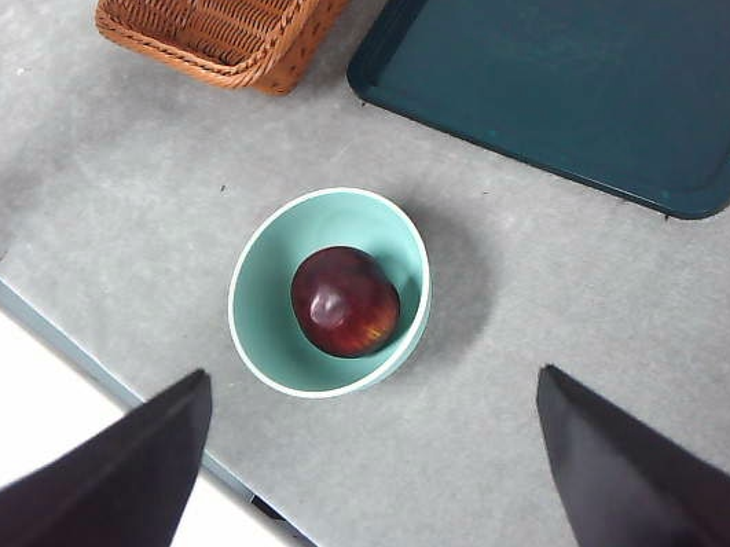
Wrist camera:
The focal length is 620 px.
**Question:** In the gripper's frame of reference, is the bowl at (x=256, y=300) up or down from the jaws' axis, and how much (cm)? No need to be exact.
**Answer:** Go 10 centimetres down.

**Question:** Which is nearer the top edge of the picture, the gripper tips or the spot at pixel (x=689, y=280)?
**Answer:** The spot at pixel (x=689, y=280) is nearer the top of the picture than the gripper tips.

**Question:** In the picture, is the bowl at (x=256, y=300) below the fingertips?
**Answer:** No.

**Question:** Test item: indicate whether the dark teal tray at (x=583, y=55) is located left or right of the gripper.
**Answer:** Right, judging by the image.

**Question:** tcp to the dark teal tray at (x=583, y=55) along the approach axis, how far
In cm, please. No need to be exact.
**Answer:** I'd say 31 centimetres.

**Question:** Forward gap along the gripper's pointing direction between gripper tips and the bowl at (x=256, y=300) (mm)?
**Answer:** 236 millimetres from the fingertips.

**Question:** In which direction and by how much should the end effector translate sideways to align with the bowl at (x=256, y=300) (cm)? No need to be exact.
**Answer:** For the bowl at (x=256, y=300): 7 centimetres left.

